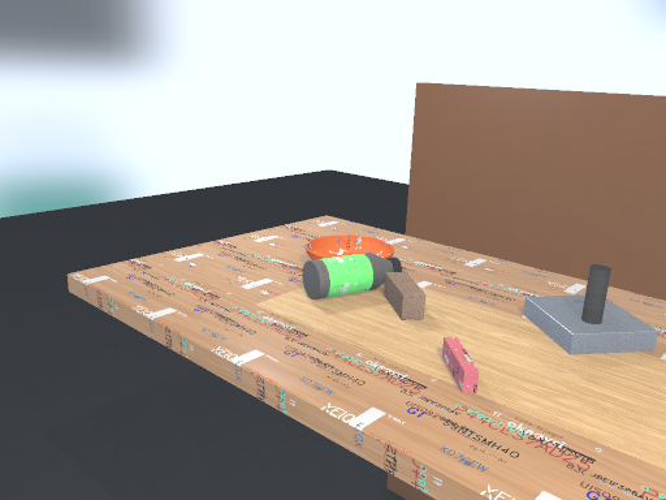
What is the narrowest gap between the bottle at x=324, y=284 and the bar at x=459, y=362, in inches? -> 7.4
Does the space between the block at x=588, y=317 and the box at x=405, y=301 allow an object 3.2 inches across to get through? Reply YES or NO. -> YES
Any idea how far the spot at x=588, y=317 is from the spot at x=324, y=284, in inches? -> 12.7
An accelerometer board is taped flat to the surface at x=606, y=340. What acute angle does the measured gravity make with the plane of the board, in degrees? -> 1
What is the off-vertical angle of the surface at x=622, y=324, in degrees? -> 90
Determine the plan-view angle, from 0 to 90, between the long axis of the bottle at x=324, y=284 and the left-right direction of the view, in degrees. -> 29
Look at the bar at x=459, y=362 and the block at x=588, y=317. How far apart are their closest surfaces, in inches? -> 5.3
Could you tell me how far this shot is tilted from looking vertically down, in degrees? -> 73
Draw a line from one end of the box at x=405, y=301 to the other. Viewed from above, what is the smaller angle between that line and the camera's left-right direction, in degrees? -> 80
